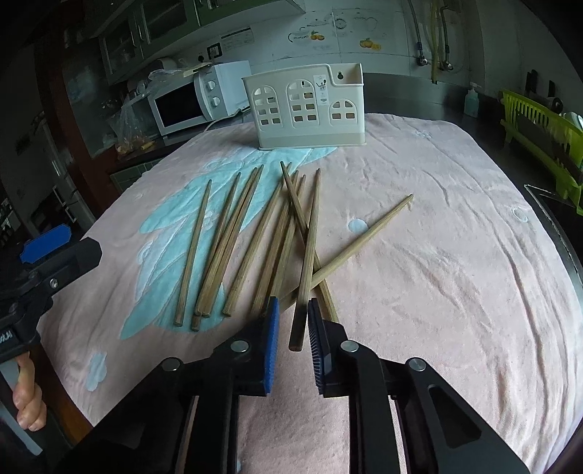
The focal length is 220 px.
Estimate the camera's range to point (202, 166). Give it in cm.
38.9

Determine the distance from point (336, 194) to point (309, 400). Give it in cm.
20.5

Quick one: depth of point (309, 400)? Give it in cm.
10.9

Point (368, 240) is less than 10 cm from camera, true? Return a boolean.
false

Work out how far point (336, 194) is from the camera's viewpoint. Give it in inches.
9.6

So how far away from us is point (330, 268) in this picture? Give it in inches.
6.6

